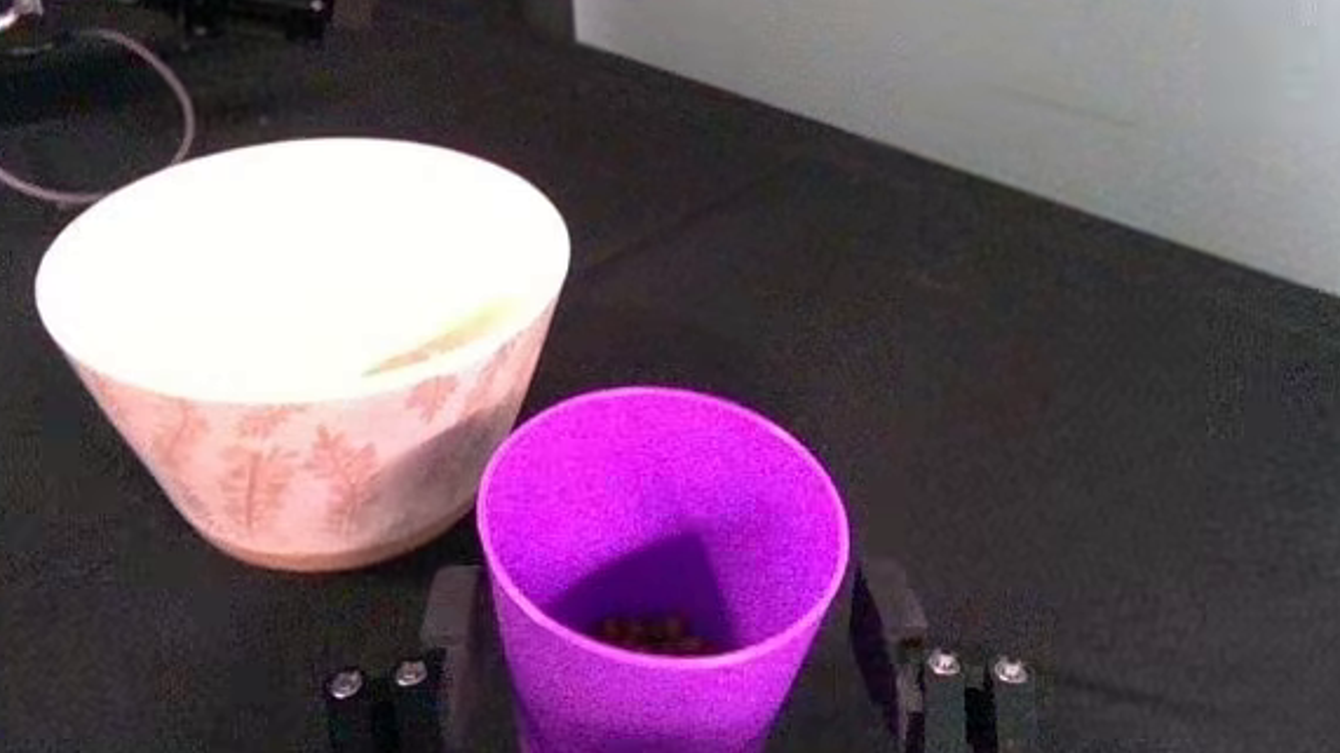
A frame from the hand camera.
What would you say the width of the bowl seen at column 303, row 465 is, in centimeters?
12.8 cm
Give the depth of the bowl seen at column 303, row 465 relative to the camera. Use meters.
0.201 m
